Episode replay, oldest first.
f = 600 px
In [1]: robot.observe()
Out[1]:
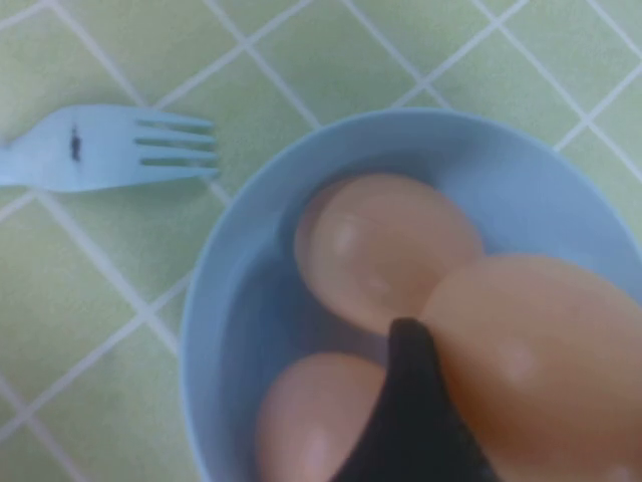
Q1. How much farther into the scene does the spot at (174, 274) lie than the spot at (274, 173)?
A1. Approximately 2.6 centimetres

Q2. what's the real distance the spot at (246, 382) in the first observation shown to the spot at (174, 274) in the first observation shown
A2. Approximately 4.1 centimetres

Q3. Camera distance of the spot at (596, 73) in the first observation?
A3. Approximately 23.7 centimetres

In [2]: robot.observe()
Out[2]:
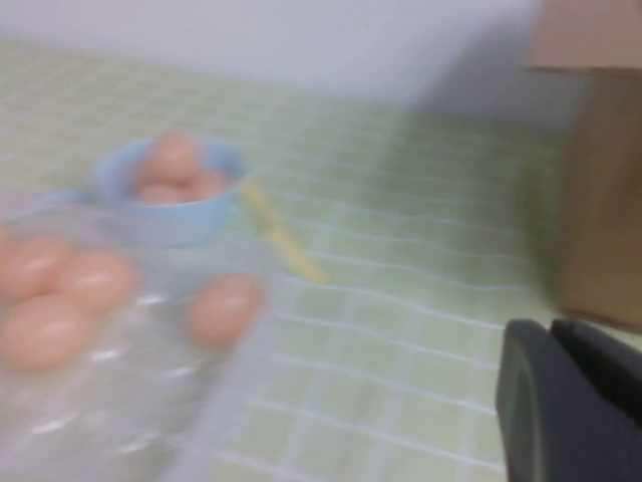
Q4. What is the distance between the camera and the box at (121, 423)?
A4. Approximately 34.6 centimetres

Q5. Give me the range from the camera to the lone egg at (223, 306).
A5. Approximately 38.7 centimetres

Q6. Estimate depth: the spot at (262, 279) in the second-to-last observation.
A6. Approximately 18.3 centimetres

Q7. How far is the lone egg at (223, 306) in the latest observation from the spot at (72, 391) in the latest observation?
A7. Approximately 10.1 centimetres

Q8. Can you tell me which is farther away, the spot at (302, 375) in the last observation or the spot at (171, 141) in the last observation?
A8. The spot at (171, 141) in the last observation

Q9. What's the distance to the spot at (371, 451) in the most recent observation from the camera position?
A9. Approximately 34.0 centimetres

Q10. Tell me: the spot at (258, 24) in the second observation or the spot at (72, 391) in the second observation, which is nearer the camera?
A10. The spot at (72, 391) in the second observation

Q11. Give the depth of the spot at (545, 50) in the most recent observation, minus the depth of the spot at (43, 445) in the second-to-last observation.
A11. 22.9 centimetres

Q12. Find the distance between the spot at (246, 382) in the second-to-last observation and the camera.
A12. Approximately 17.4 centimetres

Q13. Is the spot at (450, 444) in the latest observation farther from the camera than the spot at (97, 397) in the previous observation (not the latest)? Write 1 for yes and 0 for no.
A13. 1

